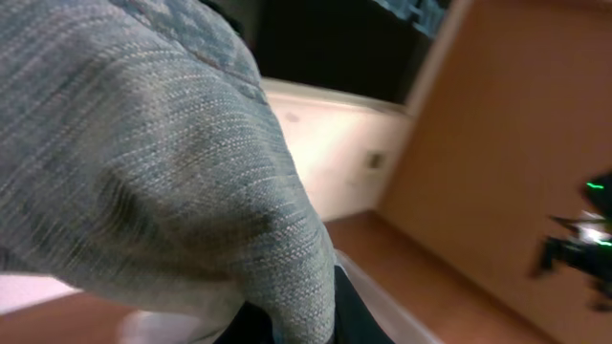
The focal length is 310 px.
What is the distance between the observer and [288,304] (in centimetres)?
6.6

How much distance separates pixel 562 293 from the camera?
0.800m

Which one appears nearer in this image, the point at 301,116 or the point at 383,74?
the point at 301,116

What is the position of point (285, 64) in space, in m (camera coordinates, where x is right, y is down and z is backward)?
(-0.045, -0.226, -0.649)

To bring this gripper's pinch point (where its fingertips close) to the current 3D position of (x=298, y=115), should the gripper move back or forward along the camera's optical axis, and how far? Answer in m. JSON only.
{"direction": "forward", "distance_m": 0.562}

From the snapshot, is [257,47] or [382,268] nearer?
[257,47]

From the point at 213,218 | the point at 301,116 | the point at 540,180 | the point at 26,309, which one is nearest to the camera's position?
the point at 213,218

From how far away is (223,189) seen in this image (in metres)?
0.069

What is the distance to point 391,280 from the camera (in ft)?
2.681

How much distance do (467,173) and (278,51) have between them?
677 mm

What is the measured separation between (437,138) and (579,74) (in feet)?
1.225

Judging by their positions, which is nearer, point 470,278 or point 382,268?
point 382,268

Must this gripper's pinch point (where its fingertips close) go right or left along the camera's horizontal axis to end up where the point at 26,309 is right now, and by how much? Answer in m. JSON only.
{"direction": "left", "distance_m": 0.422}

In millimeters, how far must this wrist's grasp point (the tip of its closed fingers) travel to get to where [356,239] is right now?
878

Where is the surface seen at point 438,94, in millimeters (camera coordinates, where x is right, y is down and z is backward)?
(418, -250, -985)

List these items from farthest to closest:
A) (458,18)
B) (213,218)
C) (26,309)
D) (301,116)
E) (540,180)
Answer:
(458,18), (540,180), (301,116), (26,309), (213,218)

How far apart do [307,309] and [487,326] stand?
909 mm

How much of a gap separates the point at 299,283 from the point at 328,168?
2.520 ft

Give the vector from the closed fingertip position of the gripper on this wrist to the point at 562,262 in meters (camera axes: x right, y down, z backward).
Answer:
(0.425, 0.115, -0.413)

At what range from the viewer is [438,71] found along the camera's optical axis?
97.6 centimetres

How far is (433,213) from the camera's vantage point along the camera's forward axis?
3.368 feet

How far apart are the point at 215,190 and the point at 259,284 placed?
0.023 meters

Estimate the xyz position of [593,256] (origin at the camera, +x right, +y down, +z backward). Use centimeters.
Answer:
(45.0, 13.2, -48.3)

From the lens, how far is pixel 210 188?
6.9 cm

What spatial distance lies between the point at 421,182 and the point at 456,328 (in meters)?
0.465

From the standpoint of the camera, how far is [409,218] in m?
1.089

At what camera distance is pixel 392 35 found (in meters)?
0.827
